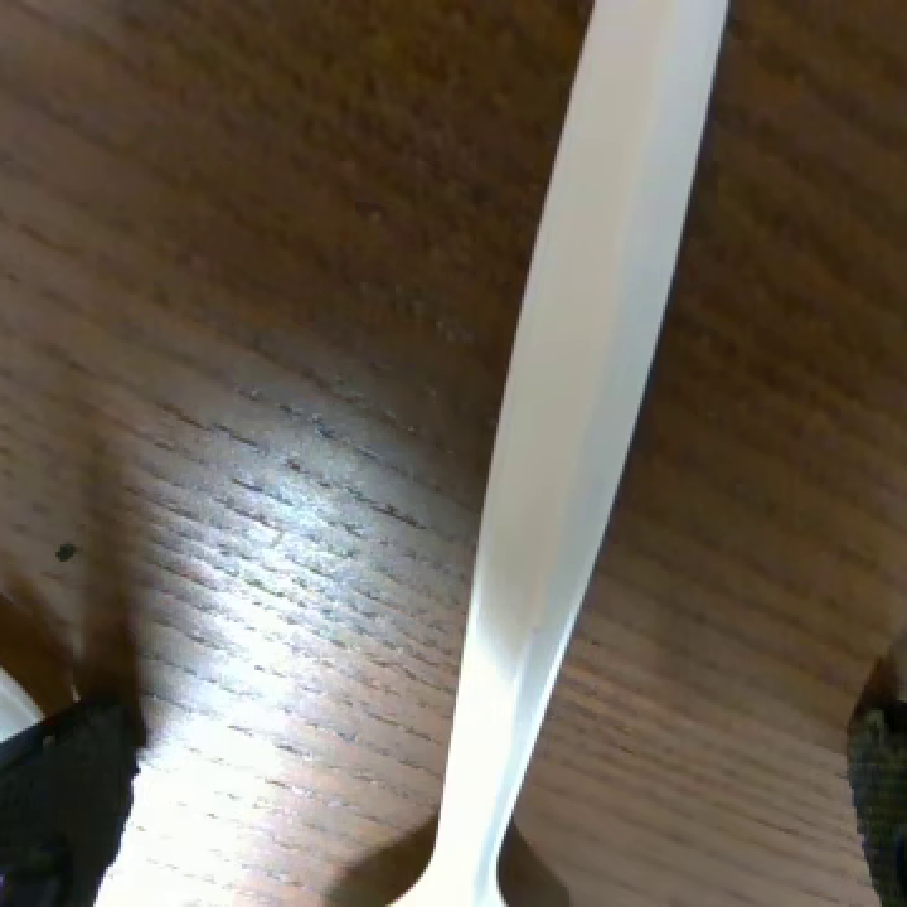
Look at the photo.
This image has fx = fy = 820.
Prompt: How far should you strafe to line up with the spoon seen at (x=636, y=117) (mm)?
Response: right 12

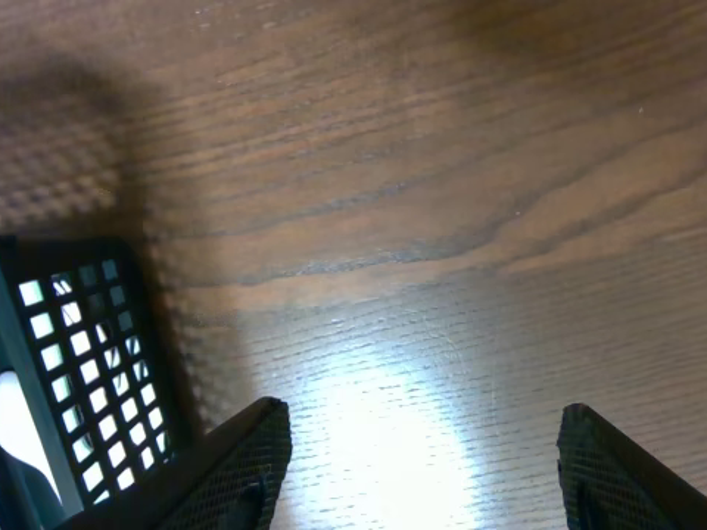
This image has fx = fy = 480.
Prompt: How far should you strafe to line up with the black basket seen at (x=53, y=321) (mm)?
Response: left 135

